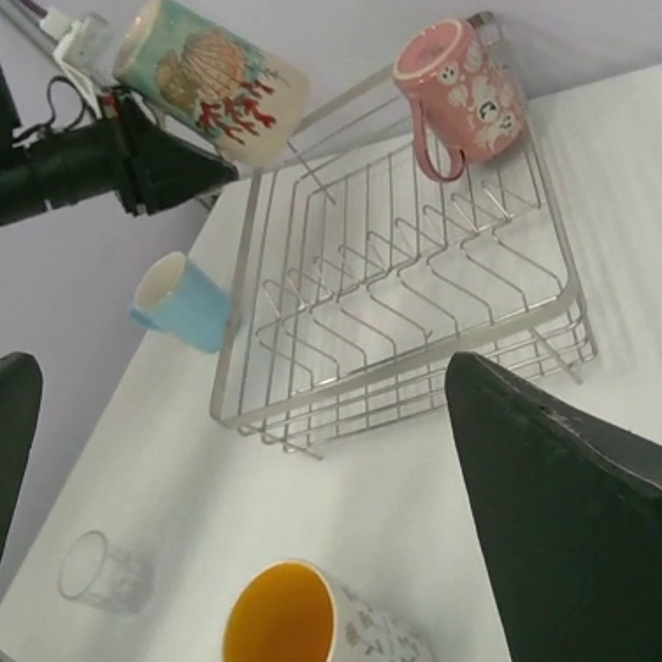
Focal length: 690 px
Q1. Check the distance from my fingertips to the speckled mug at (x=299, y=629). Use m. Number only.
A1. 0.368

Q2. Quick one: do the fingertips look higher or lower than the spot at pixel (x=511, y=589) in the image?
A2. higher

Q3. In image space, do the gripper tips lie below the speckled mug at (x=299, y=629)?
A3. no

